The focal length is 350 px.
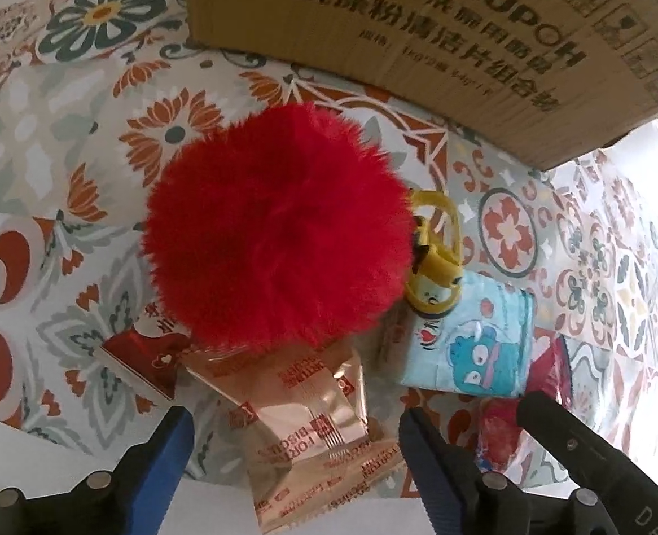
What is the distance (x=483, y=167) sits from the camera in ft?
0.62

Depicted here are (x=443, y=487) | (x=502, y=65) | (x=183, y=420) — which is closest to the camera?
(x=443, y=487)

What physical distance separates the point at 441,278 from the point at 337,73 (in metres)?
0.13

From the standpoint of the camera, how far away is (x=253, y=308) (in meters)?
0.08

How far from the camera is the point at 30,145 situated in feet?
0.40

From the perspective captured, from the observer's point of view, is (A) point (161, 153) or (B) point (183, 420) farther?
(A) point (161, 153)

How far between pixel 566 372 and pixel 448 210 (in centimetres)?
10.3

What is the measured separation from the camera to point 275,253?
0.07 meters

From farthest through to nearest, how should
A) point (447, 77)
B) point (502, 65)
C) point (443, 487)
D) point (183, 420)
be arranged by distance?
point (447, 77) > point (502, 65) > point (183, 420) > point (443, 487)

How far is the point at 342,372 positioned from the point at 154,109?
5.88 inches

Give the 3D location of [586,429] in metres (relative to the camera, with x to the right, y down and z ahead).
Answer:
(0.107, 0.059, 0.101)

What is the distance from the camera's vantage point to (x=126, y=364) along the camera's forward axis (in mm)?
108

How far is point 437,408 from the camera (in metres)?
0.15

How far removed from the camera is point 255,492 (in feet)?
0.33

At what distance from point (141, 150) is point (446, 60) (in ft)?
0.49

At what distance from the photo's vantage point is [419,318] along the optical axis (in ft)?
0.41

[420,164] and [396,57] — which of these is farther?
[420,164]

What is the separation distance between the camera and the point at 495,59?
0.13 meters

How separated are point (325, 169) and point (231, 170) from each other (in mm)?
21

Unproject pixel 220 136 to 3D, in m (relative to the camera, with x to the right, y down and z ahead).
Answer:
(-0.025, -0.033, 0.078)

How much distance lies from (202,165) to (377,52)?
4.85 inches

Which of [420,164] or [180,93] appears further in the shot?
[420,164]

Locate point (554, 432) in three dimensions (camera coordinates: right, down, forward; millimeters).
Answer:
(95, 62, 108)
